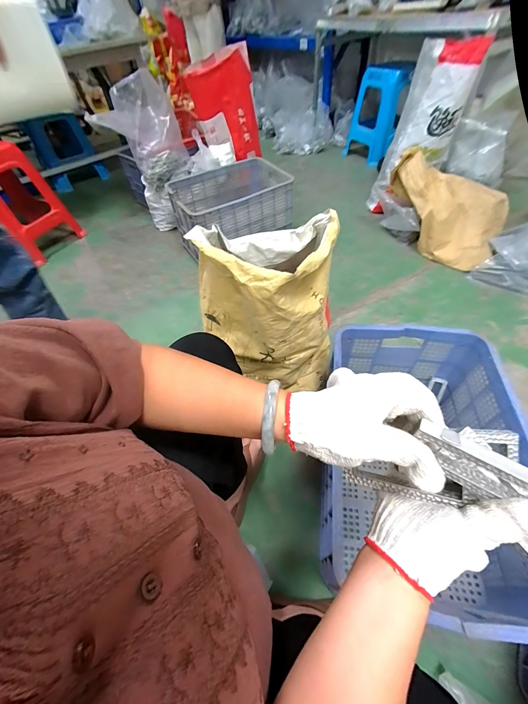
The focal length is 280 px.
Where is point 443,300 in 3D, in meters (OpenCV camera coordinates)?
(0.704, -0.202, 1.116)

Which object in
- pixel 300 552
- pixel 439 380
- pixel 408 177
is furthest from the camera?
pixel 408 177

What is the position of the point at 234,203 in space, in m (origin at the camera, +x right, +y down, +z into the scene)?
(-0.126, -0.634, 1.212)

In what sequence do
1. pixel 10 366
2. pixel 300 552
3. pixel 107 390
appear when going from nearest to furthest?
pixel 10 366 → pixel 107 390 → pixel 300 552

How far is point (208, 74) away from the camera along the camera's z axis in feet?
4.112

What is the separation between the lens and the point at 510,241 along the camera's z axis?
3.730 ft

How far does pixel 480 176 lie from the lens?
1.542 m

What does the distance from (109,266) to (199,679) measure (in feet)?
5.290

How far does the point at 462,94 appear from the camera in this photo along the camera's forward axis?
1.143m

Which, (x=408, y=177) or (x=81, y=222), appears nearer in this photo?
(x=408, y=177)

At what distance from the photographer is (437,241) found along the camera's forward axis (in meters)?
1.217

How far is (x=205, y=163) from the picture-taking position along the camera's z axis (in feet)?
4.832

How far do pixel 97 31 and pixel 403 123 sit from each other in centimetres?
162.9

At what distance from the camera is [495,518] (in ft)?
0.709

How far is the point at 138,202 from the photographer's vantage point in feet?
6.068

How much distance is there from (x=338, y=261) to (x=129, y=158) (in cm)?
130.9

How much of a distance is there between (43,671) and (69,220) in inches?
76.66

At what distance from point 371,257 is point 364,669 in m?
1.415

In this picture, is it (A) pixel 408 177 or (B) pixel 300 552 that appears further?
(A) pixel 408 177

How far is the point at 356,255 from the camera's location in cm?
136.7

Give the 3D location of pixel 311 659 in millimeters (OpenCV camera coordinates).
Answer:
(38, 247, 229)

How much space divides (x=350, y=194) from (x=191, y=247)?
3.485 feet

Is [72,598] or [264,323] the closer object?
[72,598]
